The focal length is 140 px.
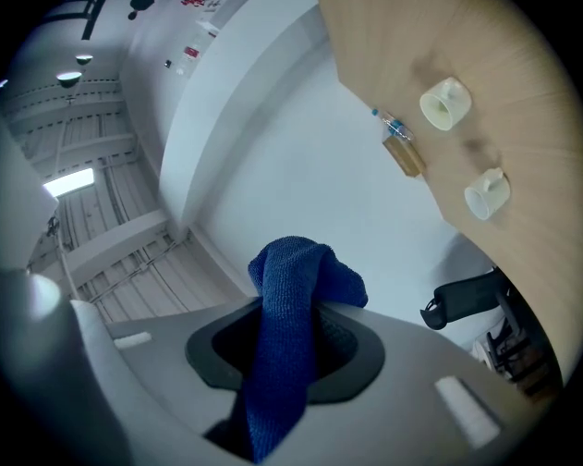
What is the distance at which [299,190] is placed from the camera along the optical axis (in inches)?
34.37

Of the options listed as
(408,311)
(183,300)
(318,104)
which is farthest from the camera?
(183,300)

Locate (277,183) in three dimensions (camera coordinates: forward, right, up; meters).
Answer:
(0.907, -0.094, 0.335)

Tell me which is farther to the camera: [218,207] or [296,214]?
[218,207]

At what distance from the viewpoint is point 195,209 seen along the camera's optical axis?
47.60 inches

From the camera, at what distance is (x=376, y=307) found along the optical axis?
1.001m

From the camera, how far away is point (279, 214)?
100.7cm

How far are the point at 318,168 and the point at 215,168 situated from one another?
2.610 feet

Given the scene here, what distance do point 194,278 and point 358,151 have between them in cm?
199.7

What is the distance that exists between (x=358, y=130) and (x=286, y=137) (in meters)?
0.412

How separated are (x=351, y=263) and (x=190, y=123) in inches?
57.98

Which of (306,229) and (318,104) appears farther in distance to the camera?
(306,229)

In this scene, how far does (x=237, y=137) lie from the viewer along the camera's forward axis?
32.99 inches

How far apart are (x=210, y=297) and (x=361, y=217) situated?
1.783m

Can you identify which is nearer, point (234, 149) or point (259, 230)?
point (234, 149)

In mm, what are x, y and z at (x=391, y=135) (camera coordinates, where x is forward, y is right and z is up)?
(471, 452, 440)

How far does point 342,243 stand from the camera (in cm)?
91.3

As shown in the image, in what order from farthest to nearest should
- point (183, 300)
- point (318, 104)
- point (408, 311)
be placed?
1. point (183, 300)
2. point (408, 311)
3. point (318, 104)

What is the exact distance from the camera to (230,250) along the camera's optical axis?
139.6 centimetres

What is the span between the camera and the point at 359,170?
0.691 meters

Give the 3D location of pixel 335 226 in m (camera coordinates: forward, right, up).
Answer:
(0.886, 0.290, 0.039)

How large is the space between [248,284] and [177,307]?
85.4 cm

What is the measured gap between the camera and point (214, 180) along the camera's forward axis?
1085 millimetres
